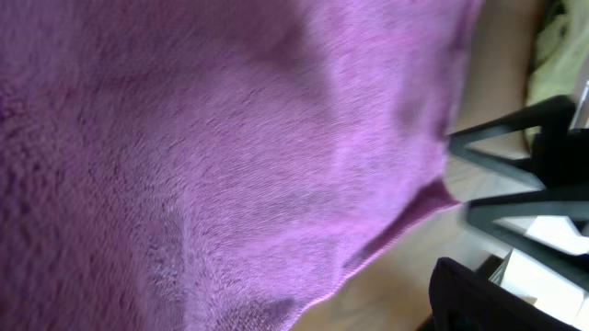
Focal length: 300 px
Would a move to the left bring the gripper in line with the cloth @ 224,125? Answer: Yep.
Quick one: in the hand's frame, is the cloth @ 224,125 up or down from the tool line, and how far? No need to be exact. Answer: Up 3 cm.
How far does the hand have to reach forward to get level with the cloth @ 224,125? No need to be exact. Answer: Approximately 4 cm.
